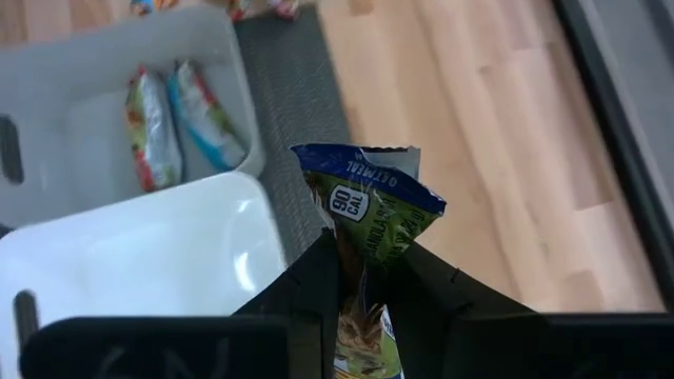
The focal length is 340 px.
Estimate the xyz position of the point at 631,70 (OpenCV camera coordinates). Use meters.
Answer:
(0.301, -0.121, 0.345)

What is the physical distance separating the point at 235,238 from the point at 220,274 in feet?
0.113

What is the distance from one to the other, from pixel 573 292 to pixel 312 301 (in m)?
0.346

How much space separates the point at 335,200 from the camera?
89mm

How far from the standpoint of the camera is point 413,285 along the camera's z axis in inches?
3.05

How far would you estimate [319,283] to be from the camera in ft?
0.228

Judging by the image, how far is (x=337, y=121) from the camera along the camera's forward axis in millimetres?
337

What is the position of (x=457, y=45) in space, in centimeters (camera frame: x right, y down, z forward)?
(12.6, -14.7, 35.2)

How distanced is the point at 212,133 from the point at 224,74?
0.068 metres

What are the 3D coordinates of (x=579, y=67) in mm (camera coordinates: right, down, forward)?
(250, -124, 348)

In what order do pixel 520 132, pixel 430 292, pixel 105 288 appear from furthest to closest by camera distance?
pixel 520 132 > pixel 105 288 > pixel 430 292

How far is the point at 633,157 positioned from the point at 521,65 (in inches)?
5.40

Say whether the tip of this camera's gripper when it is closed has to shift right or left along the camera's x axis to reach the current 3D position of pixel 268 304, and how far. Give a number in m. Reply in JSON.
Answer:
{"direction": "left", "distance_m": 0.023}

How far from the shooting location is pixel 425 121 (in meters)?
0.339

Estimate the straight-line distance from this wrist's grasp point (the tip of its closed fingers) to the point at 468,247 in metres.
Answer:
0.242

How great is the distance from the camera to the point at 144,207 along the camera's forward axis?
0.257 m

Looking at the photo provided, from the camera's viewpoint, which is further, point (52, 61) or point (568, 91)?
point (568, 91)

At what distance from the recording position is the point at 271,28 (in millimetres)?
351

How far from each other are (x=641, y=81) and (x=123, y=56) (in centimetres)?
49.4

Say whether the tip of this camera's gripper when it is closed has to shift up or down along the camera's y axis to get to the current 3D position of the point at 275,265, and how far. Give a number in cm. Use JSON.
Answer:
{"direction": "down", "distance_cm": 5.1}

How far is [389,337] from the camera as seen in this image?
0.315 ft

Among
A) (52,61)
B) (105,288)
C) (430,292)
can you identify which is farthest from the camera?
(105,288)

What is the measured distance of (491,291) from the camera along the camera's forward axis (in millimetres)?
67

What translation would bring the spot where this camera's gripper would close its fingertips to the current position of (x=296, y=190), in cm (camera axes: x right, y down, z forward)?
(-4.8, -1.7, 21.7)

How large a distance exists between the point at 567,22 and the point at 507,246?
0.242m

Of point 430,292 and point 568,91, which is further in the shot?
point 568,91
